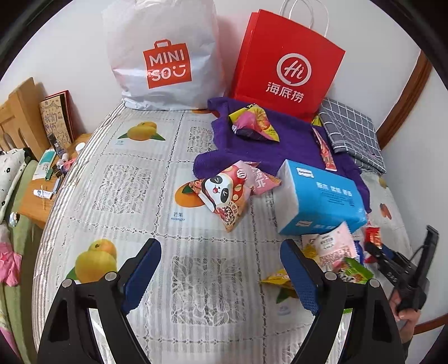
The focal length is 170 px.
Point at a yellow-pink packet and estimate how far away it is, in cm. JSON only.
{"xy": [252, 123], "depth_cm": 28.3}
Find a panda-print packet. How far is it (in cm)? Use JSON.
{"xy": [224, 196], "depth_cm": 19.2}
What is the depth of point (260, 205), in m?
0.24
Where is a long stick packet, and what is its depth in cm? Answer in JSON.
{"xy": [324, 151], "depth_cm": 34.6}
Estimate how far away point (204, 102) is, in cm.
34.2
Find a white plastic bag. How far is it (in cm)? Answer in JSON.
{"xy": [165, 56], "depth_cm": 23.3}
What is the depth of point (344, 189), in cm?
21.6
